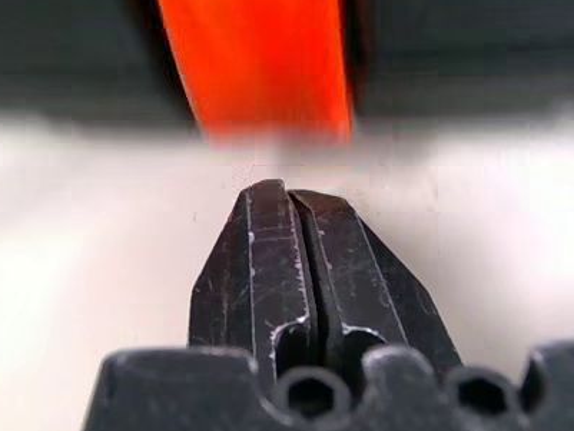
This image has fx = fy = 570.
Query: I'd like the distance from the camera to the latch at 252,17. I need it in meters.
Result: 0.071
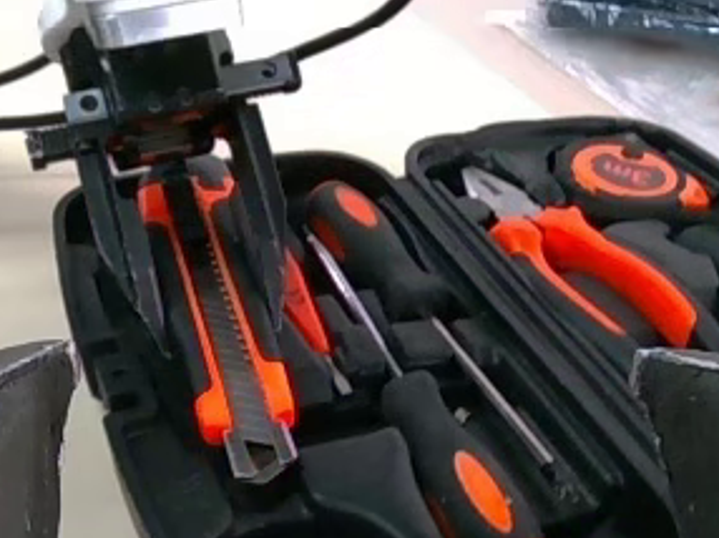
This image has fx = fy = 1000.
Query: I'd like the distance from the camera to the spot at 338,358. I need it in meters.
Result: 0.324
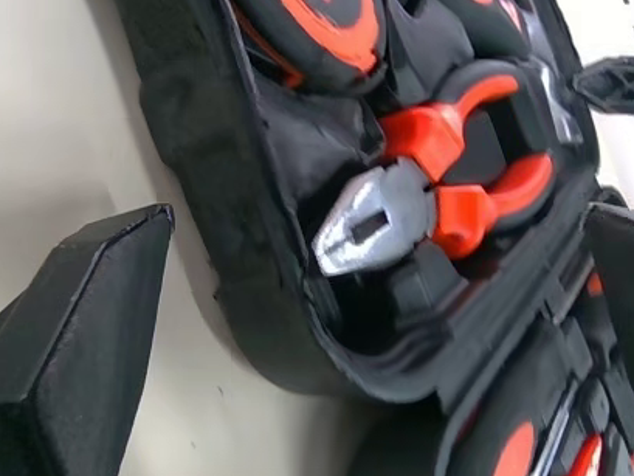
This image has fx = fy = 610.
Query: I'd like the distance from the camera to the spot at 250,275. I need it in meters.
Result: 0.119
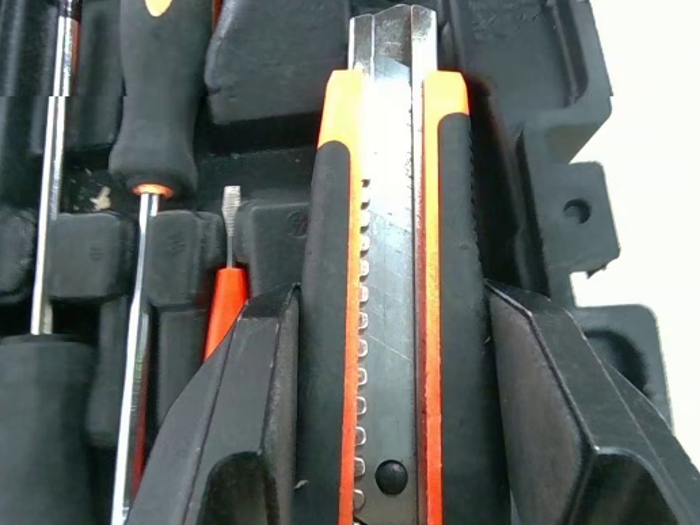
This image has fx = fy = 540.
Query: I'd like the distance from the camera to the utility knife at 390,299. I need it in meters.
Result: 0.105
